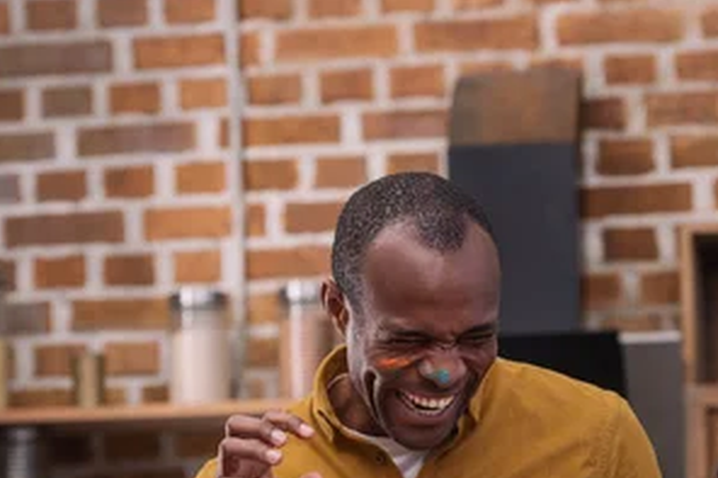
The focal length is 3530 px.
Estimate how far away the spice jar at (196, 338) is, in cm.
647.5
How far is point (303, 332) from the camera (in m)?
6.383
